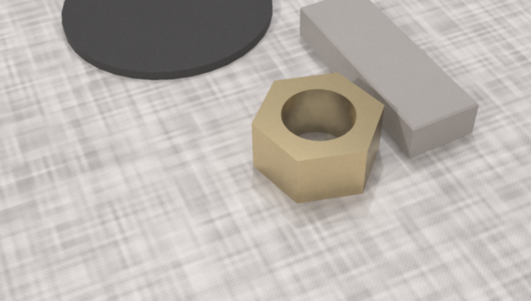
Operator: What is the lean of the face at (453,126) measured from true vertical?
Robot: Approx. 0 degrees.
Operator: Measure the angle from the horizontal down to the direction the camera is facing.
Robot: Approx. 46 degrees.
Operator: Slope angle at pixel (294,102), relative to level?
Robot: Approx. 90 degrees.
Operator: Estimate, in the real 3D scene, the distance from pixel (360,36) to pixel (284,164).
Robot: Approx. 3 in.
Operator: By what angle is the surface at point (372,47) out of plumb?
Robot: Approx. 90 degrees.
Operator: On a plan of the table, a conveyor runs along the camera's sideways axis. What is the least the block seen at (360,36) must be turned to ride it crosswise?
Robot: Approx. 26 degrees.
